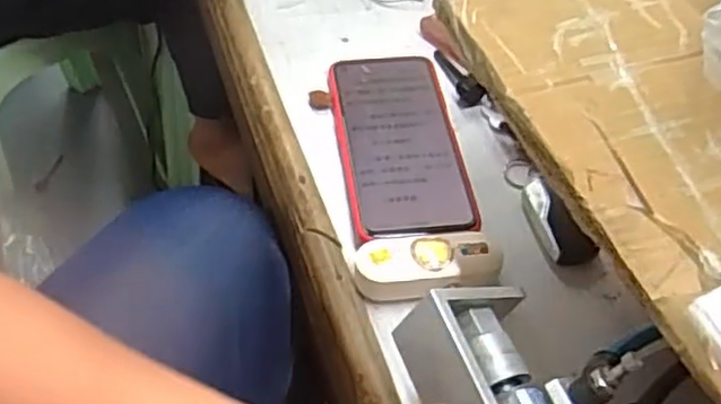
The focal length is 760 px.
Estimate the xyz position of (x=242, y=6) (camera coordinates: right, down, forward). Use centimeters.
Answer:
(-9.1, -15.1, 58.5)

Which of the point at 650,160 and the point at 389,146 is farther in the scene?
the point at 389,146

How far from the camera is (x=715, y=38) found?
32.3 centimetres

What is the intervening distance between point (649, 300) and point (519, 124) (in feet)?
0.337

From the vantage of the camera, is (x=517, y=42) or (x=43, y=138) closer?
(x=517, y=42)

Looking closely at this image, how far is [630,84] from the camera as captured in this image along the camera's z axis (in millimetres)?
371

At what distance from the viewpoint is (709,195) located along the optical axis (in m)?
0.328

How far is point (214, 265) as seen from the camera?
46.9cm

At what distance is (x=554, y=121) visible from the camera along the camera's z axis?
1.149ft

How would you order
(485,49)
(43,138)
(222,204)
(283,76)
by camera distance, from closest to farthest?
(485,49) < (222,204) < (283,76) < (43,138)

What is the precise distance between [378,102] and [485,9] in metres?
0.144

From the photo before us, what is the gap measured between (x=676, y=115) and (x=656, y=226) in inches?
2.89

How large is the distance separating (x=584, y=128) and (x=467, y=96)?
202 mm

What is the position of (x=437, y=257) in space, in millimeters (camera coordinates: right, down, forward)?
(44, 32, 435)

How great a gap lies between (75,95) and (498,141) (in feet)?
3.886

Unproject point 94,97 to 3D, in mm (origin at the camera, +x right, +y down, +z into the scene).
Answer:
(-519, -204, 1481)

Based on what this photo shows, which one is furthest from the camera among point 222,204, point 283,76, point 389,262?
point 283,76

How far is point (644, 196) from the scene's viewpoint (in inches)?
12.75

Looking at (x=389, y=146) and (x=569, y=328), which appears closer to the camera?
(x=569, y=328)

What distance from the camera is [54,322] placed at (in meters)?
0.324

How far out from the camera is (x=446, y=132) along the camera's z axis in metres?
0.510

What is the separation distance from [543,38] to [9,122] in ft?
4.530

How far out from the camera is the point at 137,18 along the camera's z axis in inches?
35.75
